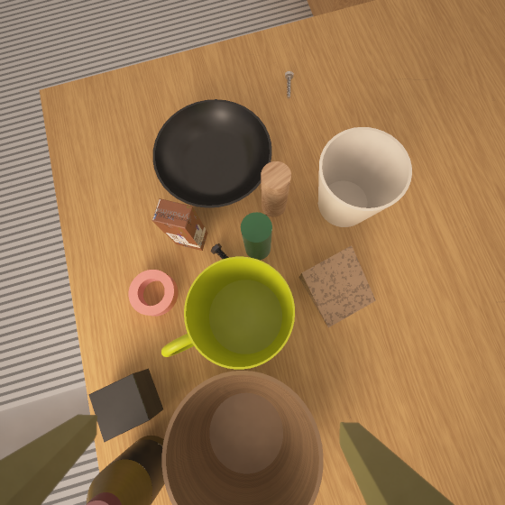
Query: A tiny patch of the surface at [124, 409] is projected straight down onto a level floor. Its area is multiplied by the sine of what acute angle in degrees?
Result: 90°
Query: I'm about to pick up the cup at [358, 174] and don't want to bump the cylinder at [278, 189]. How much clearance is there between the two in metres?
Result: 0.028 meters
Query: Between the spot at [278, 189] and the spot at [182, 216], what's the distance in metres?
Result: 0.101 meters
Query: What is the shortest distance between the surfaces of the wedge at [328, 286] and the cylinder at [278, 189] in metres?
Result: 0.080 meters
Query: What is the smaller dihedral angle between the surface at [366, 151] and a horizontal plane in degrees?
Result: 82°
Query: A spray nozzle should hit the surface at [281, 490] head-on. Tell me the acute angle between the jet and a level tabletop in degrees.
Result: 23°
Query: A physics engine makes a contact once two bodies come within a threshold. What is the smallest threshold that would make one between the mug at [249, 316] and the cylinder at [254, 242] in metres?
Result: 0.020 meters
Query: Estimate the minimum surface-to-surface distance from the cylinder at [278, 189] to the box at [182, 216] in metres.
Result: 0.076 meters
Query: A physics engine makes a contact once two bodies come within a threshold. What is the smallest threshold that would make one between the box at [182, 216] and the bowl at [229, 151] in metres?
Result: 0.020 meters
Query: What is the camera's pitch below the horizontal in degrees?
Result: 77°
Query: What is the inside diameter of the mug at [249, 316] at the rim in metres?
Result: 0.095 meters
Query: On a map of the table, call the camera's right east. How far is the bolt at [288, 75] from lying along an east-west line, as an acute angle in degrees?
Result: 88°
